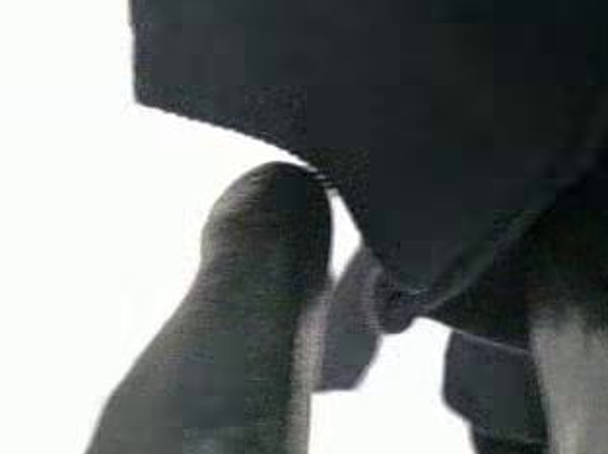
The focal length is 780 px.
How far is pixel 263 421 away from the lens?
6.1 cm

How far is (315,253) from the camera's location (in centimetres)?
8.0

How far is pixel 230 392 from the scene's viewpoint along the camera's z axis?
6.2cm

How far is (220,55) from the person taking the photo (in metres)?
0.076

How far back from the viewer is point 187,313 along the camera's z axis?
69mm
